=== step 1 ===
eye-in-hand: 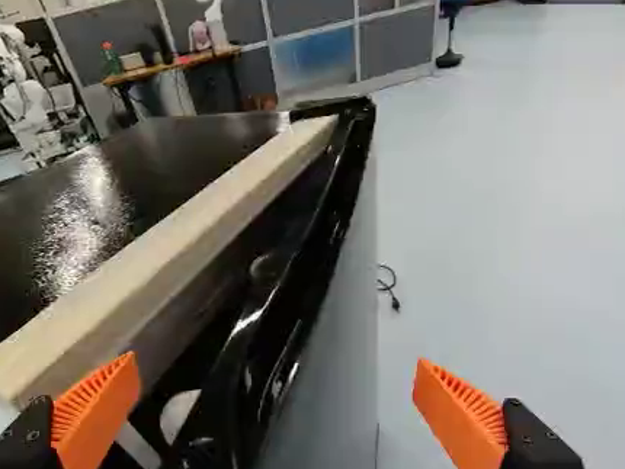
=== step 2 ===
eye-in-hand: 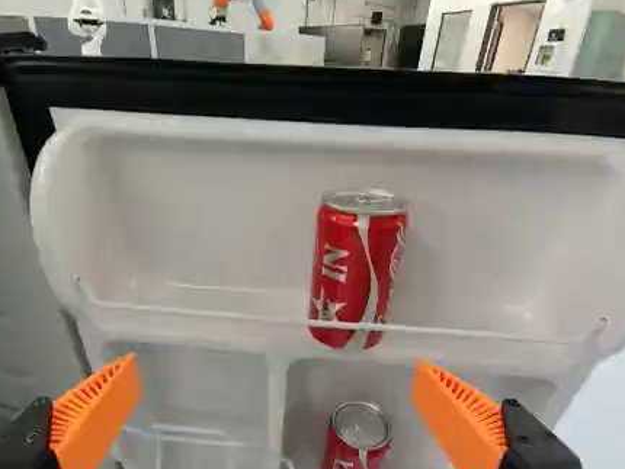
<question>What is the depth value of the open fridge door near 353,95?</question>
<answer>24 cm</answer>
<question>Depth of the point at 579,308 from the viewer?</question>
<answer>25 cm</answer>
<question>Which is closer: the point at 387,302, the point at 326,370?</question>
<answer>the point at 387,302</answer>
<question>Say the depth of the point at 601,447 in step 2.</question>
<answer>91 cm</answer>
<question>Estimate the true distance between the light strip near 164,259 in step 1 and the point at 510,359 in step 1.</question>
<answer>112 cm</answer>
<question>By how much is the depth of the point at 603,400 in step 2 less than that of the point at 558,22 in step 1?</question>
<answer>451 cm</answer>
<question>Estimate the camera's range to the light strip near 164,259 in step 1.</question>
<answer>23 cm</answer>
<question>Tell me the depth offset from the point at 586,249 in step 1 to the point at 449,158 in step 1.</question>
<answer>88 cm</answer>
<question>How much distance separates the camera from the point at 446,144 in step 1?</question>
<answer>251 cm</answer>
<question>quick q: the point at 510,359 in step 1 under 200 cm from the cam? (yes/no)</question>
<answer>yes</answer>
